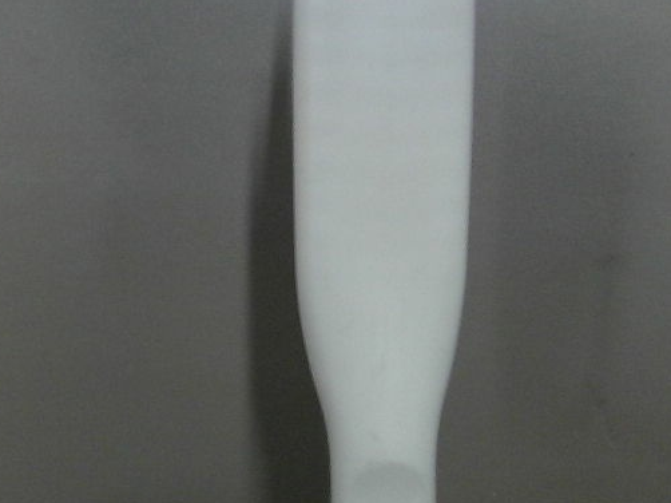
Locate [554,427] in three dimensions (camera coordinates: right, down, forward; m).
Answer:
(0.088, 0.071, 0.253)

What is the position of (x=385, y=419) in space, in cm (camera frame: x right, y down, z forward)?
(0.9, 3.2, 11.9)

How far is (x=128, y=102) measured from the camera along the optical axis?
245mm

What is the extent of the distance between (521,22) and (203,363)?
0.608ft

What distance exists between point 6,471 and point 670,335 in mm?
278

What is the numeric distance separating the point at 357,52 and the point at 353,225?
3.2 cm

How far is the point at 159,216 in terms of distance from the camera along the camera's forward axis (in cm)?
24.9

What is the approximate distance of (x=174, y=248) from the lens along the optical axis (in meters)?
0.25

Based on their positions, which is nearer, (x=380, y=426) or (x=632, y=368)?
(x=380, y=426)

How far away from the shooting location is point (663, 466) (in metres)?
0.25

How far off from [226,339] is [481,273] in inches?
4.19

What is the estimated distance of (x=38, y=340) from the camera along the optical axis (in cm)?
25.6

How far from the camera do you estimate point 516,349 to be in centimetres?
25.0

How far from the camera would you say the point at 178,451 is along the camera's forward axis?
0.847 ft

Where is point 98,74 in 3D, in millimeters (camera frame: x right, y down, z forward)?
(-95, -71, 244)

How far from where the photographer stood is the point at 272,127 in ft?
0.80

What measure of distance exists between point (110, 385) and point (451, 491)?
0.480 ft

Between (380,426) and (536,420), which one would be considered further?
(536,420)

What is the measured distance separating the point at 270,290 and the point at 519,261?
0.10 meters

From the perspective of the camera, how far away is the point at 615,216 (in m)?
0.24

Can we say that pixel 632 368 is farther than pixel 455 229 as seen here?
Yes
